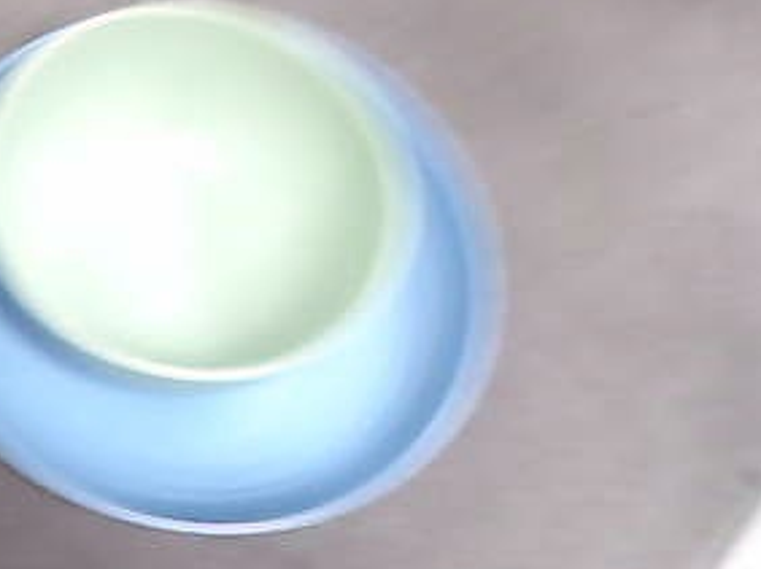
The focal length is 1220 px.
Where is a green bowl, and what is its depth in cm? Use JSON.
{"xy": [195, 203], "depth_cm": 45.1}
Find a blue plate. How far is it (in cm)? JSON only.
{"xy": [298, 446], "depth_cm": 41.7}
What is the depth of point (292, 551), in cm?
40.7
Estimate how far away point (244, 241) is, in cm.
44.6
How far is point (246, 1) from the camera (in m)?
0.50
